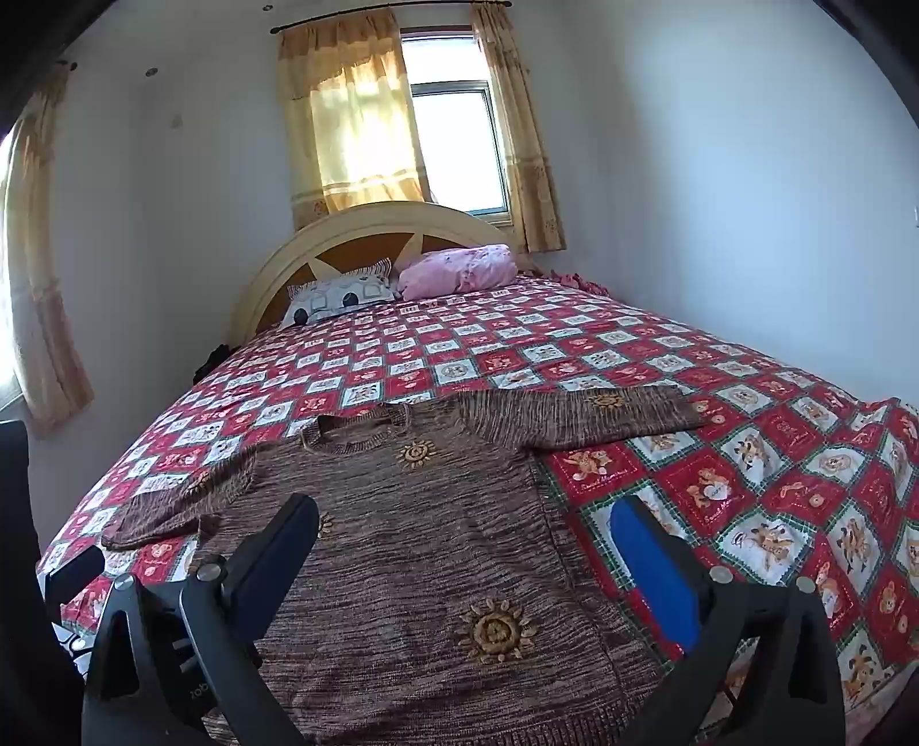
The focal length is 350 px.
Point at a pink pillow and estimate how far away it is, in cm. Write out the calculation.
Position in the image: (454, 270)
Opposite edges: (398, 280), (514, 262)
Span in pixels = √((514 - 398)² + (280 - 262)²) = 117 px
Real span ≈ 55.8 cm
Distance = focal length × real span / span in pixels = 350 × 55.8 / 117 = 166.9 cm
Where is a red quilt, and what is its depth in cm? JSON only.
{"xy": [757, 496], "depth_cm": 25.6}
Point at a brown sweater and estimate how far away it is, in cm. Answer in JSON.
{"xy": [445, 610], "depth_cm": 23.5}
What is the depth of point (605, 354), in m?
0.670
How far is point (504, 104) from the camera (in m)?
1.550
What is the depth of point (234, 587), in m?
0.063
